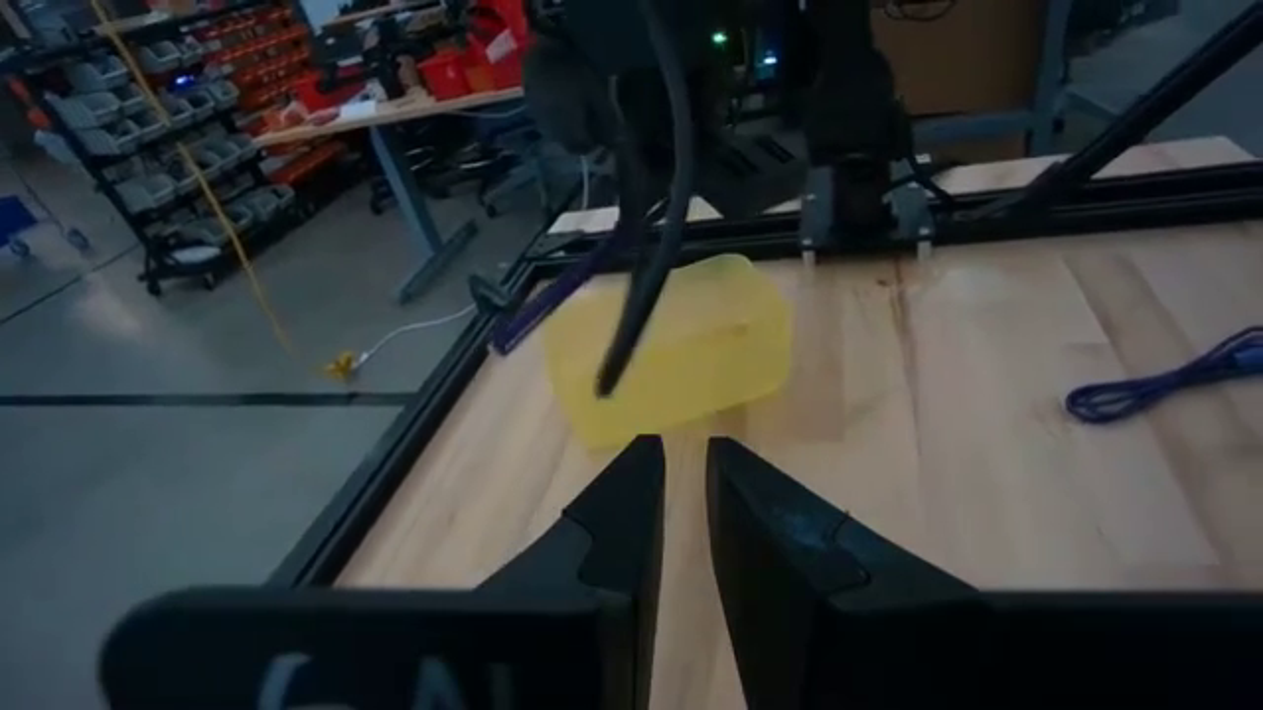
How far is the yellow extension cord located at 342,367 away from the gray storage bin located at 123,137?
roughly 221.0cm
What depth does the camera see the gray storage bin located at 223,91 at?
roughly 360.2cm
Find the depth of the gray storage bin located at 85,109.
roughly 320.6cm
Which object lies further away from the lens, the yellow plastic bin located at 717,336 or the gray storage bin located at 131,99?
the gray storage bin
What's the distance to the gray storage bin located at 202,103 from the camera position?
roughly 353.7cm
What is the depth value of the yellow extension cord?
roughly 236.3cm
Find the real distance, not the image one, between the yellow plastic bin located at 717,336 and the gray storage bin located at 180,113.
roughly 417.5cm
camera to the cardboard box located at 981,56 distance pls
roughly 178.5cm
